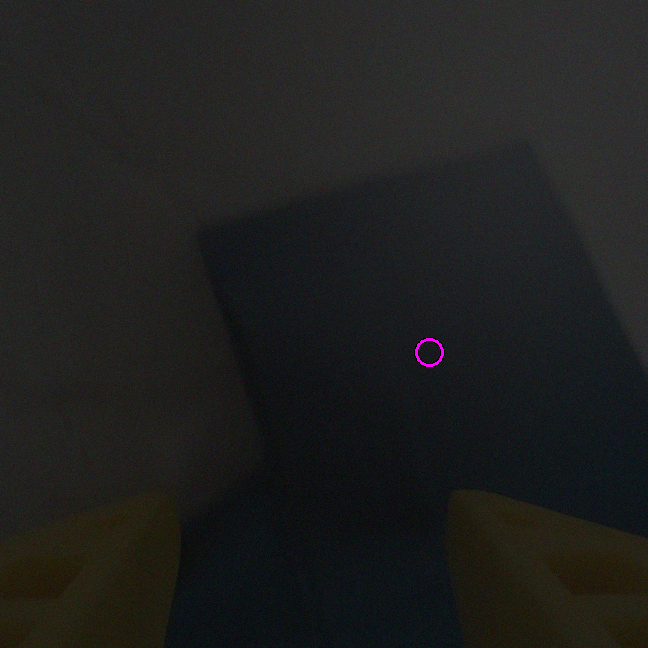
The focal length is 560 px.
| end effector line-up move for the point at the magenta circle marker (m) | right: 0.02 / up: 0.02 |
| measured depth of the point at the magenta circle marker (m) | 0.11 |
